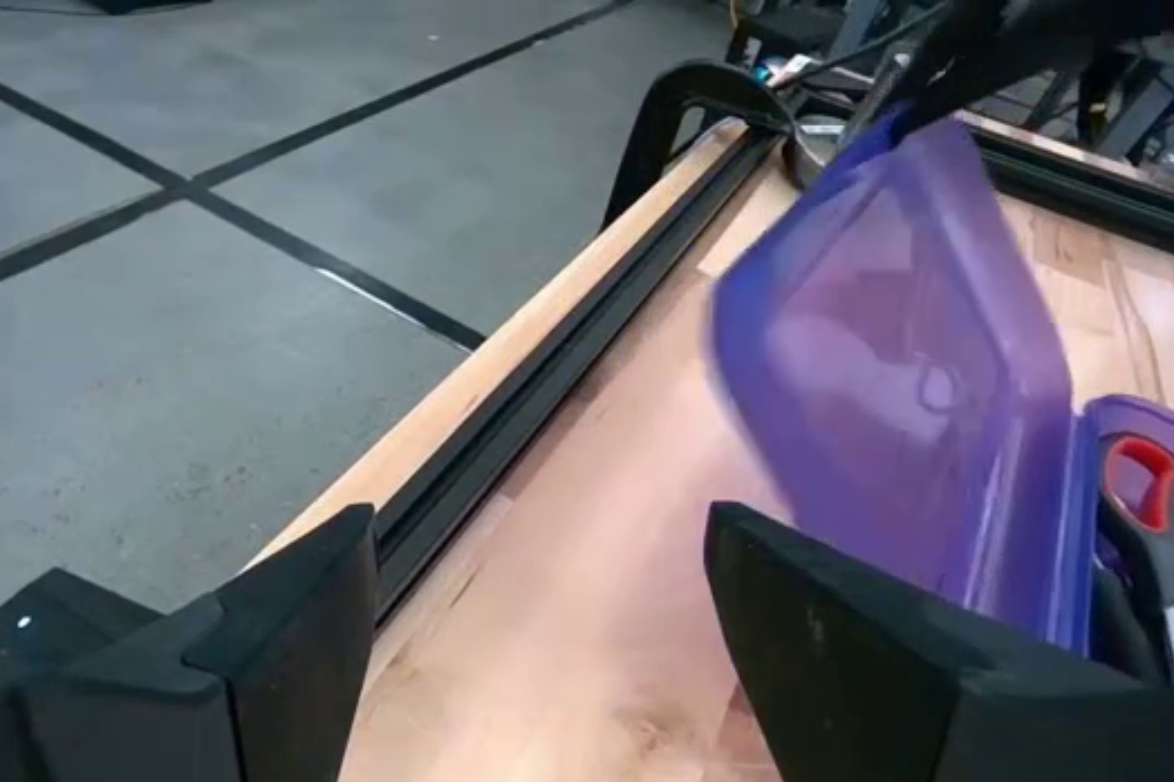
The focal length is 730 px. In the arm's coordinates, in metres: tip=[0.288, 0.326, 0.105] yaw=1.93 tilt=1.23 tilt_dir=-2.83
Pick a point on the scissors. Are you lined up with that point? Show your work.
Scissors: at (1139, 529)
Spot straight below the gripper: below the image
Offset right in the image ~ 0.230 m
Offset up in the image ~ 0.094 m
Image right, in the arm's axes = (cos(yaw), sin(yaw)) = (cos(1.93), sin(1.93)) = (-0.352, 0.936)
Image up, in the arm's axes = (-sin(yaw), cos(yaw)) = (-0.936, -0.352)
Move = offset right * image right + offset up * image up = 0.230 * (-0.352, 0.936) + 0.094 * (-0.936, -0.352) = (-0.169, 0.182) m
New position = tip + move = (0.288, 0.326) + (-0.169, 0.182) = (0.119, 0.508) m
Length of the move = sqrt((-0.169)**2 + 0.182**2) = 0.248 m
Lined up (within 0.02 m)? 0.248 >= 0.02, so no
